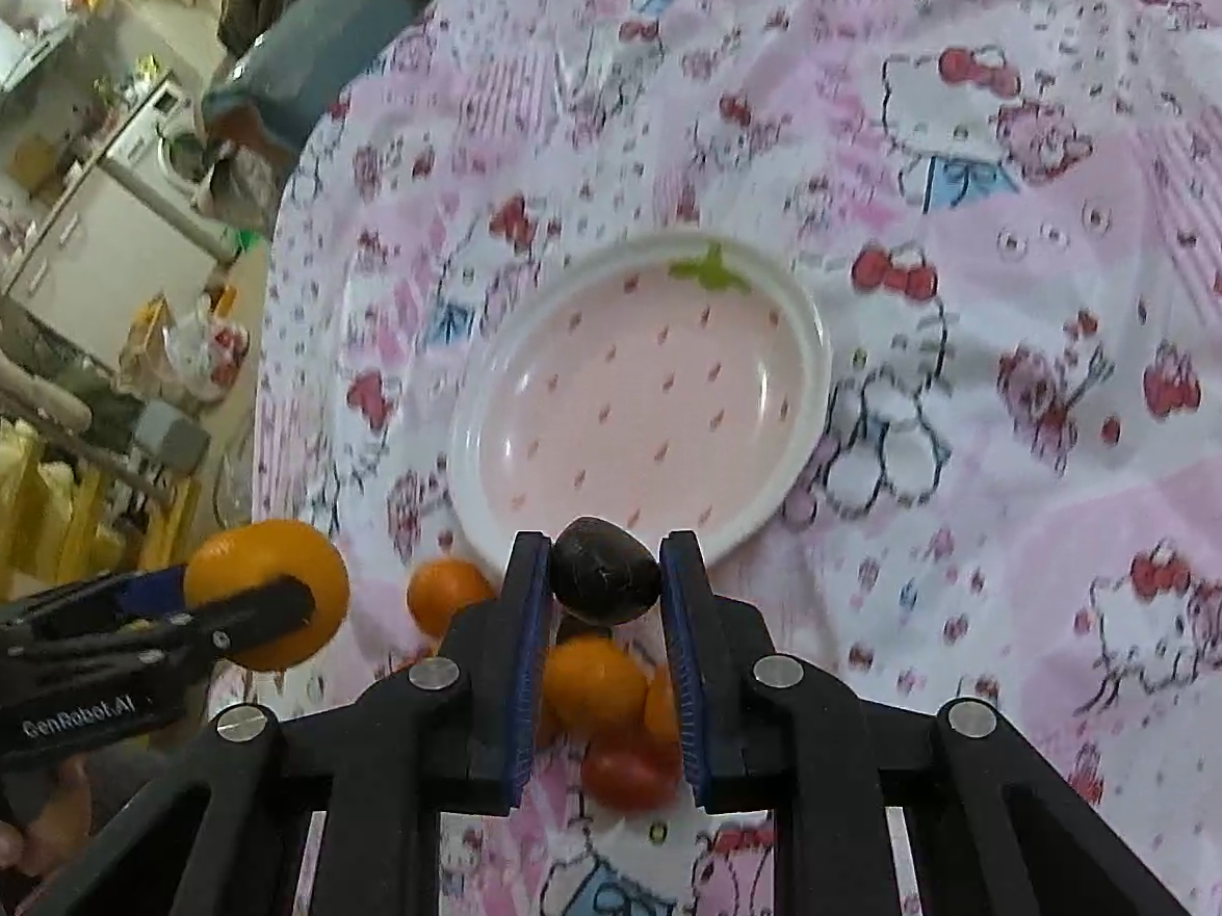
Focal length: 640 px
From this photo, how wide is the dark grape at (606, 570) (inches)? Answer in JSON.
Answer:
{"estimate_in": 0.8}
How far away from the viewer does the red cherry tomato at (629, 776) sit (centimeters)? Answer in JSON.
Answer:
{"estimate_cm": 20.7}
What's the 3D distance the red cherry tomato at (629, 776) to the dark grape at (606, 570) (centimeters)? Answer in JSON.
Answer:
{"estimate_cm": 14.7}
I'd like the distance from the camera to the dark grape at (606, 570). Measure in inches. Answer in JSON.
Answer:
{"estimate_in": 4.4}
